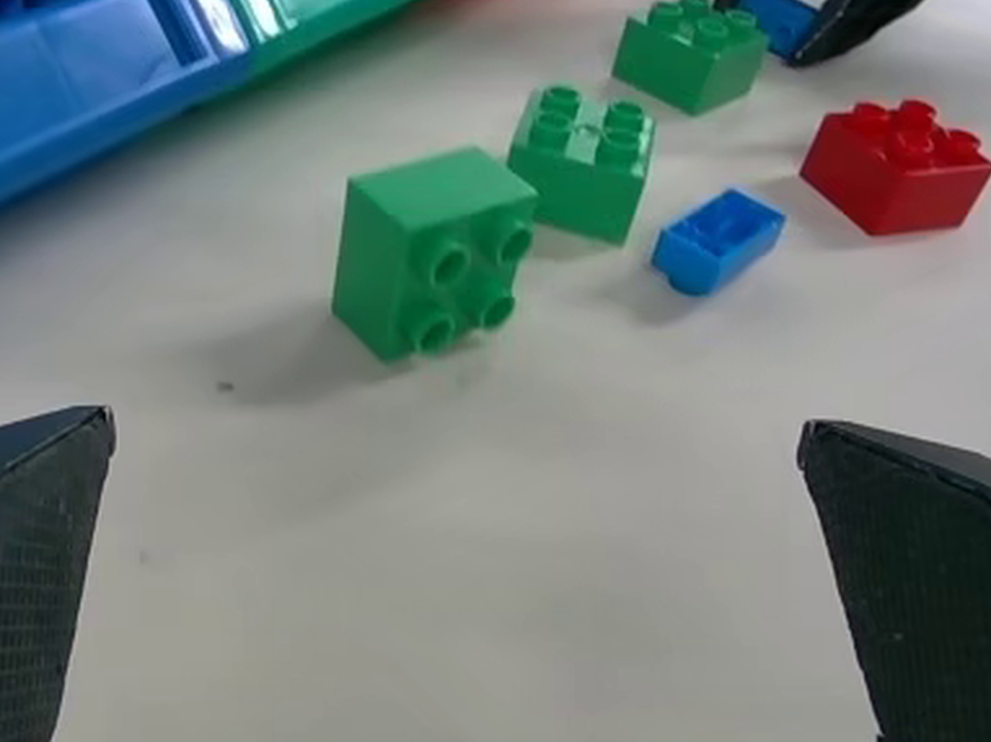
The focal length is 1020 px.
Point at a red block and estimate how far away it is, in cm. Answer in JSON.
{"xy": [901, 174], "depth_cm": 24.6}
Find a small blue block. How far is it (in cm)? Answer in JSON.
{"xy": [725, 236], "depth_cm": 23.0}
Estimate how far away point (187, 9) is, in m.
0.205
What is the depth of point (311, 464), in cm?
17.3
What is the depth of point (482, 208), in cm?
18.2
